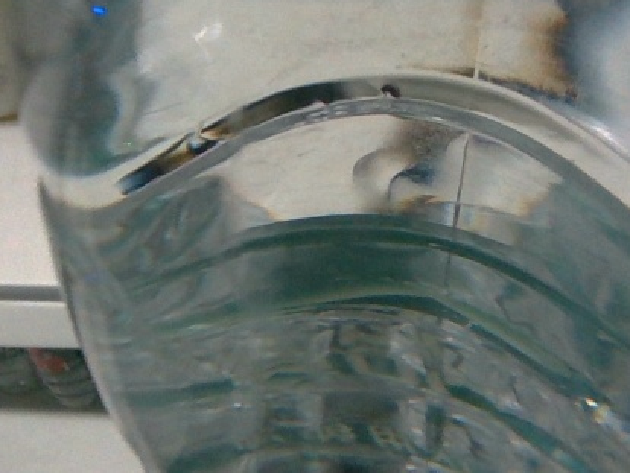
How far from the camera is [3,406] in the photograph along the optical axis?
578 millimetres

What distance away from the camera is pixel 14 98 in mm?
392

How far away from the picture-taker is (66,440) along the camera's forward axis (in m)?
0.55

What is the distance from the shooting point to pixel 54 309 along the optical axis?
284 mm

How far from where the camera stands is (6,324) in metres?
0.29
